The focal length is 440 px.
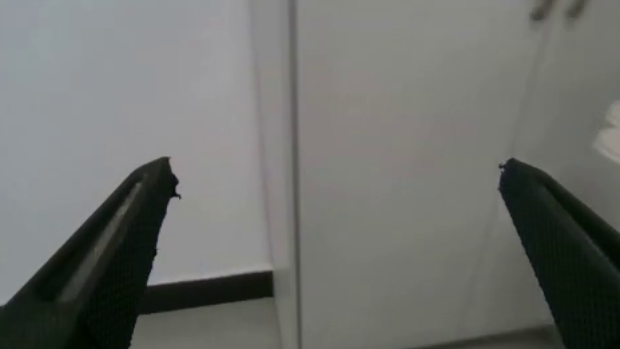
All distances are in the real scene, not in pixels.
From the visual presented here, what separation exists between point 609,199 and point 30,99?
68.6cm

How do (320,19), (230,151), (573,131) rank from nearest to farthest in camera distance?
1. (320,19)
2. (573,131)
3. (230,151)

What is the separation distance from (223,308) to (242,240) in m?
0.131

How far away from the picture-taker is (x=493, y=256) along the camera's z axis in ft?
1.661

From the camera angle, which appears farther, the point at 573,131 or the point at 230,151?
the point at 230,151

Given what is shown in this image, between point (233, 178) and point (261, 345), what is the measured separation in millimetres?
271

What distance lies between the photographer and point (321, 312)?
0.489m

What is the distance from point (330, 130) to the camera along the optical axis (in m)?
0.364

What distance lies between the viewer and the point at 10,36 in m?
0.494

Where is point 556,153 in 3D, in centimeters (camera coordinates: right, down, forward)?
(24.3, -2.1, 43.1)

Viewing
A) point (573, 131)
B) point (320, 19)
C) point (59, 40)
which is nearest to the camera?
point (320, 19)

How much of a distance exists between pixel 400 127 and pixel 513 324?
0.398 meters

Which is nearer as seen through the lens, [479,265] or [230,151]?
[479,265]

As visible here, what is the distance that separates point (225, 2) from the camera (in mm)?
526

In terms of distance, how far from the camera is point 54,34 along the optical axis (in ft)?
1.651

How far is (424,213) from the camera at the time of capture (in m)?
0.442

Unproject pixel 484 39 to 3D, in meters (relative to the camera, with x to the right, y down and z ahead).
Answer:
(0.140, -0.108, 0.353)

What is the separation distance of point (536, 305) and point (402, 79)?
16.71 inches

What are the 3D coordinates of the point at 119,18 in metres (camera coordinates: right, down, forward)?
(-0.222, -0.182, 0.511)

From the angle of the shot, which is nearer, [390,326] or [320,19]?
[320,19]

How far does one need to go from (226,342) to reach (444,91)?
0.523 metres

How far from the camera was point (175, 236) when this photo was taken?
0.667 meters

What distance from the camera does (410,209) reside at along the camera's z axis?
43.4cm
